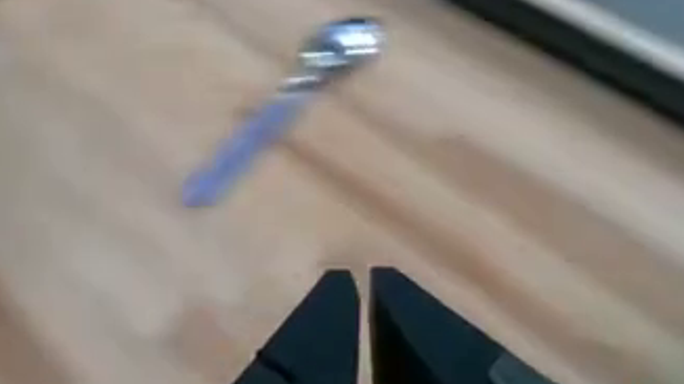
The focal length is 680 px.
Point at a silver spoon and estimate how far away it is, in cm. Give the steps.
Pixel: (347, 43)
Opposite edges: (182, 192), (372, 20)
Span in pixels = √((372 - 182)² + (192 - 20)²) = 256 px
Physical span ≈ 16.4 cm
Depth = focal length × physical span / span in pixels = 680 × 16.4 / 256 = 43.6 cm
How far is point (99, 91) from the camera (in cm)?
47.6
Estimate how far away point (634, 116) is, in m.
0.378
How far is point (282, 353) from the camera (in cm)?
7.5
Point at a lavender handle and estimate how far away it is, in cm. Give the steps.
Pixel: (215, 177)
Opposite edges: (188, 204), (299, 92)
Span in pixels = √((299 - 188)² + (204 - 92)²) = 158 px
Physical span ≈ 9.9 cm
Depth = focal length × physical span / span in pixels = 680 × 9.9 / 158 = 42.6 cm
